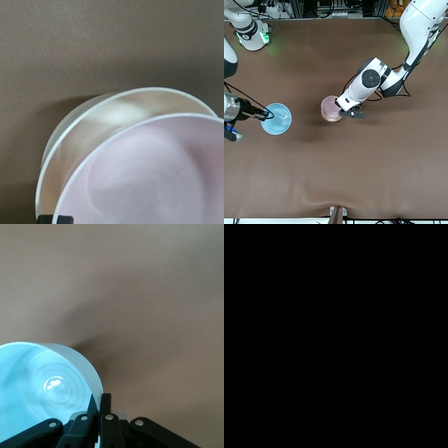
What's the depth to the point at (136, 60) in mm? Number only. 221
Find the distance between the point at (29, 114) and the camera. (Unit: mm) Number only. 201
Estimate how far from the lens the white bowl at (94, 119) is. (Unit: mm) Number only. 189
